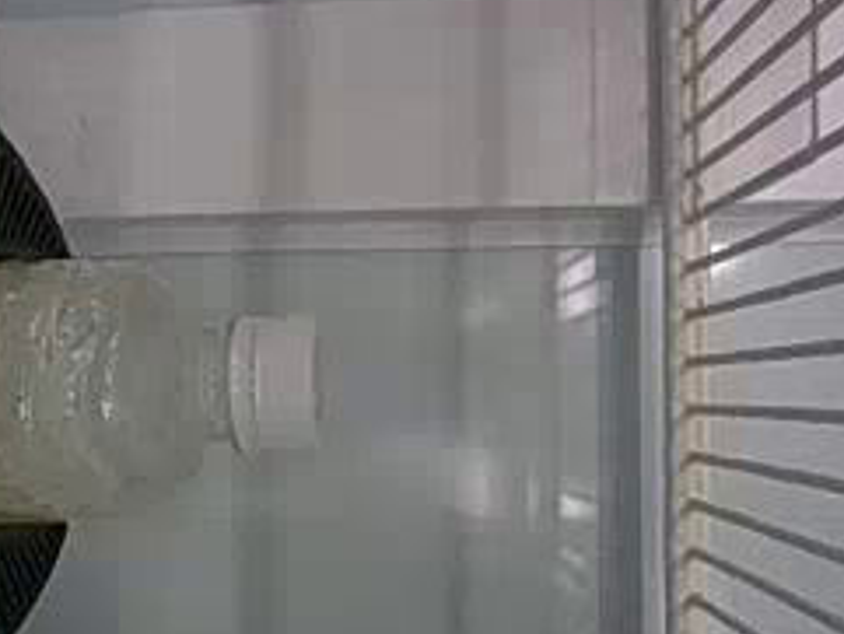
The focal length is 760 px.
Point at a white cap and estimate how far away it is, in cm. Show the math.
Pixel: (271, 341)
Edges: (273, 317), (273, 450)
Span in the image = 450 − 317 = 133 px
Physical span ≈ 2.9 cm
Distance from the camera = focal length × physical span / span in the image = 760 × 2.9 / 133 = 16.6 cm
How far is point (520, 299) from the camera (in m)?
0.302
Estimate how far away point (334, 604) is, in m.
0.309
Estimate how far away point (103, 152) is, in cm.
30.7
